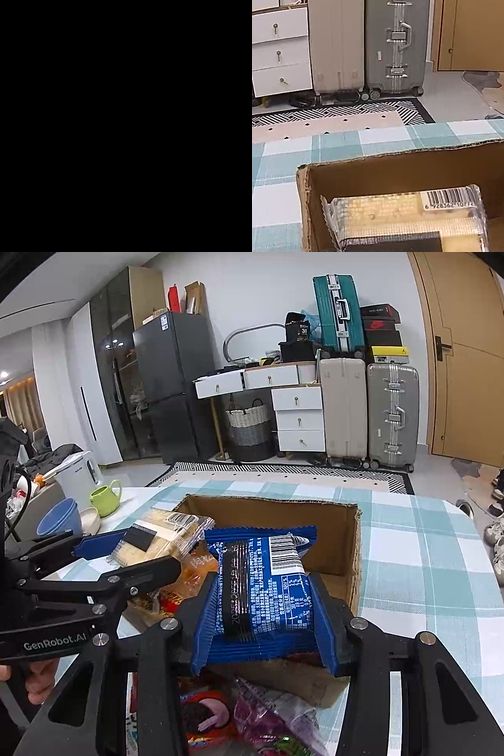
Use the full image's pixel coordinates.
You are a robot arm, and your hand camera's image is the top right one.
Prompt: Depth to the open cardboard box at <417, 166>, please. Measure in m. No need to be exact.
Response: 0.28 meters

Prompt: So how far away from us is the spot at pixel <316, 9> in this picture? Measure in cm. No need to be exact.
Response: 172 centimeters

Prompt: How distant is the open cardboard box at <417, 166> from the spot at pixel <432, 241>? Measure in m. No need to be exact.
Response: 0.17 meters

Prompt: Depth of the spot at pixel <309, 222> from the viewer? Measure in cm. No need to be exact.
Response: 21 centimeters

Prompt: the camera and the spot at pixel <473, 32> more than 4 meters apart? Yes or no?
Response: no

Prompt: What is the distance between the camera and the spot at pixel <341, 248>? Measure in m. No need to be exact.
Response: 0.12 meters

